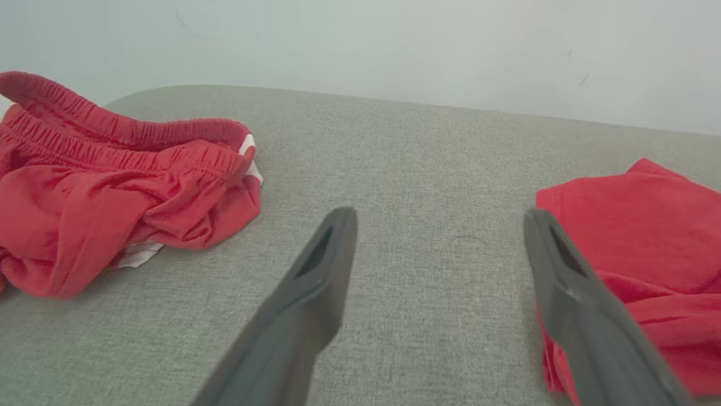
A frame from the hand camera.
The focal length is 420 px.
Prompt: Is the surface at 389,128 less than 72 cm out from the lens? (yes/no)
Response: yes

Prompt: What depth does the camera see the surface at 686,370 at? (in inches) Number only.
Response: 7.0

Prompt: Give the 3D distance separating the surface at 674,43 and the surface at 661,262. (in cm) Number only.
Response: 49.6

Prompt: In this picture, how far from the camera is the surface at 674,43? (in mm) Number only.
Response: 534

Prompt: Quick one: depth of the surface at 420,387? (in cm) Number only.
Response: 18.6

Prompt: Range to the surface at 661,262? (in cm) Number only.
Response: 21.9

